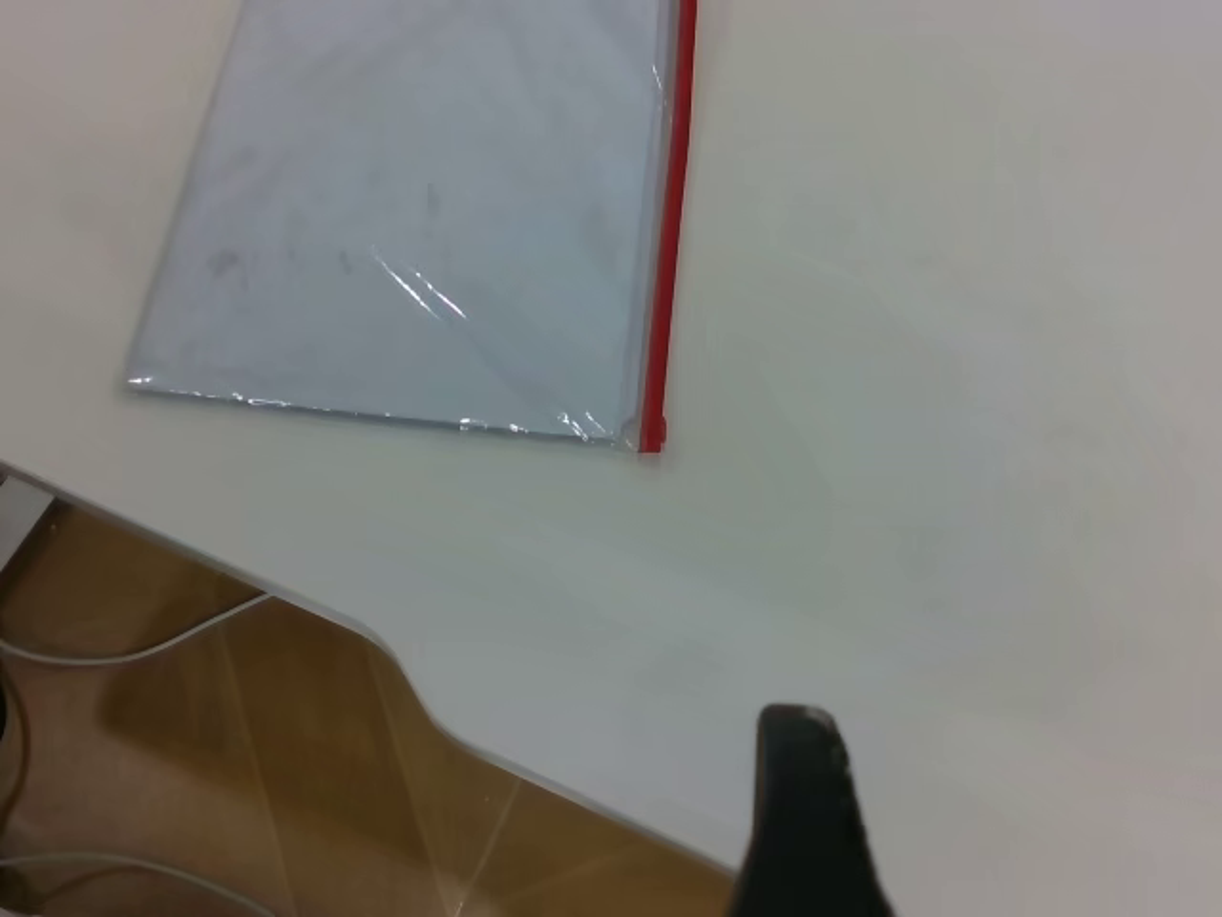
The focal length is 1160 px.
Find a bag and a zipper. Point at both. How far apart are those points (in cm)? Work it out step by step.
Bag: at (442, 213), depth ~ 54.8 cm
Zipper: at (667, 230), depth ~ 54.5 cm
Offset in the image plane ~ 10.6 cm
Depth offset = 54.8 - 54.5 = 0.3 cm
Total distance = sqrt(offset in the image plane**2 + depth offset**2) = sqrt(10.6**2 + 0.3**2) = 10.6 cm
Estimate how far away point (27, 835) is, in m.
1.123
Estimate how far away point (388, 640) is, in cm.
46.2
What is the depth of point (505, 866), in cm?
111.8
